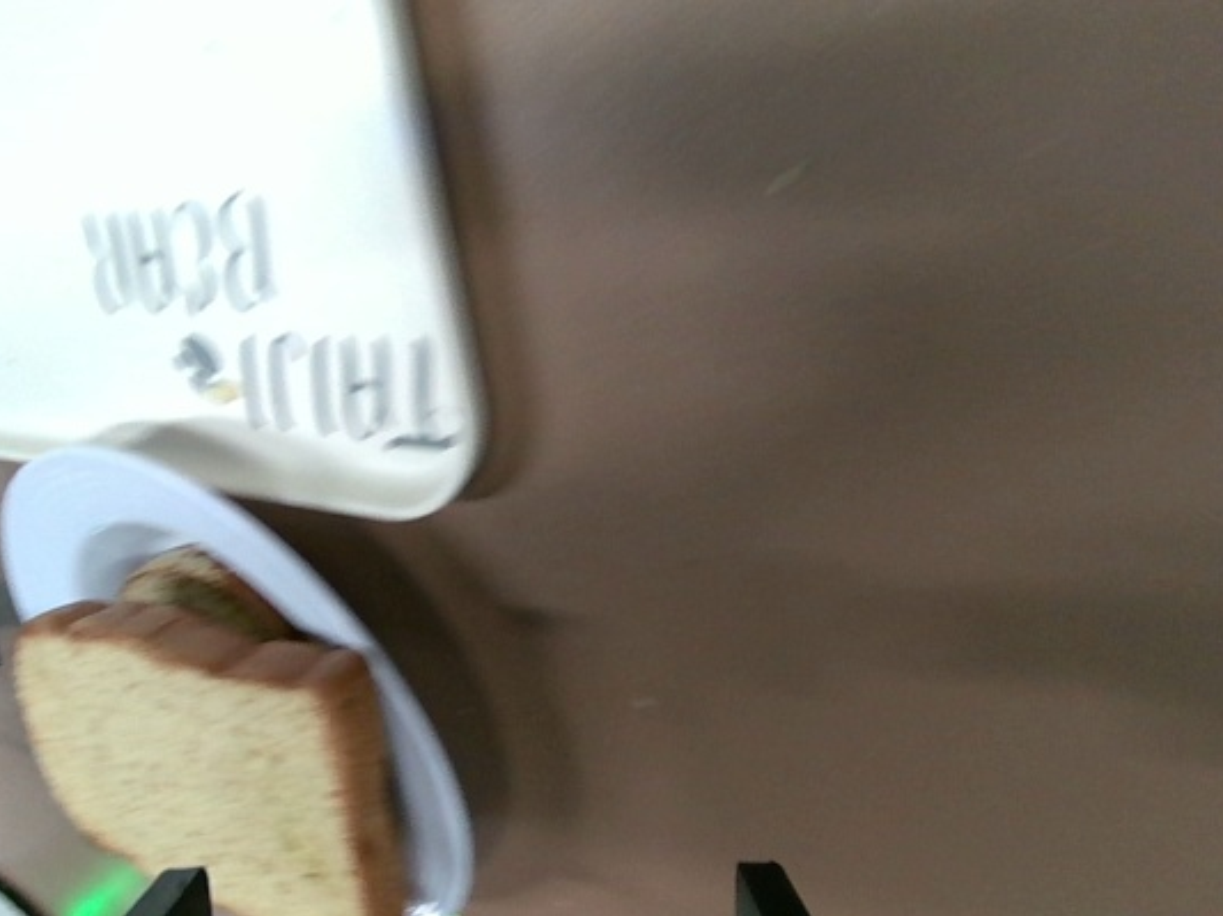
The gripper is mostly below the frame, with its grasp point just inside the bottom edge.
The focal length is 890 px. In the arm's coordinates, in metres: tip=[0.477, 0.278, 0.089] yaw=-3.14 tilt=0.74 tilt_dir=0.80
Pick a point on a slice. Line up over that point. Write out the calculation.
Slice: at (196, 744)
Going straight down, the gripper lands at: (680, 612)
Gap right in the picture ≈ -0.129 m
Gap up in the picture ≈ -0.064 m
Picture right, in the arm's axes = (cos(yaw), sin(yaw)) = (cos(-3.14), sin(-3.14)) = (-1.000, -0.002)
Picture up, in the arm's axes = (-sin(yaw), cos(yaw)) = (0.002, -1.000)
Move = gap right × picture right + gap up × picture up = -0.129 × (-1.000, -0.002) + (-0.064) × (0.002, -1.000) = (0.129, 0.064) m
Goal = tip + move = (0.477, 0.278) + (0.129, 0.064) = (0.606, 0.342) m
Distance to move = √(0.129² + 0.064²) = 0.144 m
Already lined up (within 0.02 m)? 0.144 ≥ 0.02, so no
